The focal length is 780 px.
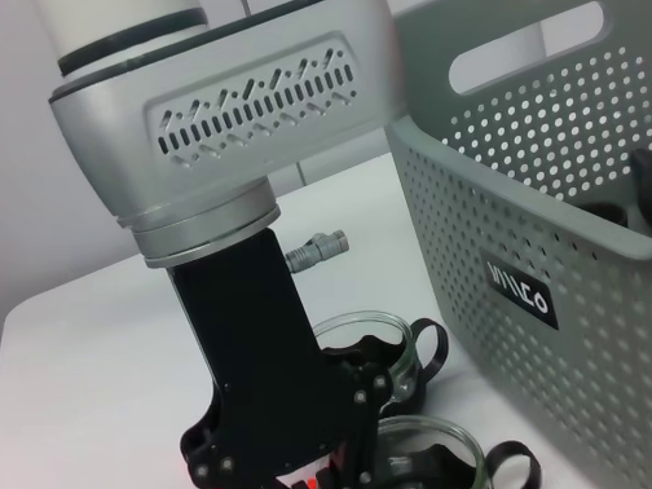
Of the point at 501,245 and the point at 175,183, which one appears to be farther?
the point at 501,245

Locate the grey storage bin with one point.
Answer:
[606, 205]

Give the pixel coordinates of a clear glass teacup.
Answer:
(432,475)

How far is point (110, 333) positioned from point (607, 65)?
425 mm

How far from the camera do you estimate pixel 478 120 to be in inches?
19.77

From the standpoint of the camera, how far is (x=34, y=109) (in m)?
0.708

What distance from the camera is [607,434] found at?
0.338 meters

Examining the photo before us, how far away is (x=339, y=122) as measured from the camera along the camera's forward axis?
10.83 inches

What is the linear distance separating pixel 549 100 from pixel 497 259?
0.195 metres

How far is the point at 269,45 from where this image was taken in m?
0.259

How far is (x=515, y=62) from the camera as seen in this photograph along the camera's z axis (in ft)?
2.669

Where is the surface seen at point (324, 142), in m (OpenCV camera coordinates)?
(-0.001, -0.036, 0.275)

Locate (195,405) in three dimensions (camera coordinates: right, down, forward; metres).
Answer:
(-0.086, 0.106, 0.519)

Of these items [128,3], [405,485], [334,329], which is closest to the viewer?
[128,3]

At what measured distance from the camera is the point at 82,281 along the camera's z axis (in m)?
0.751

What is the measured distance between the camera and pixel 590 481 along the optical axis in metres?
0.376

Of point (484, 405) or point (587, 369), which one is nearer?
point (587, 369)

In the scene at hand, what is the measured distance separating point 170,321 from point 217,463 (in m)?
0.325

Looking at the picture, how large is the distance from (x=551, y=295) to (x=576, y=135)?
233 millimetres
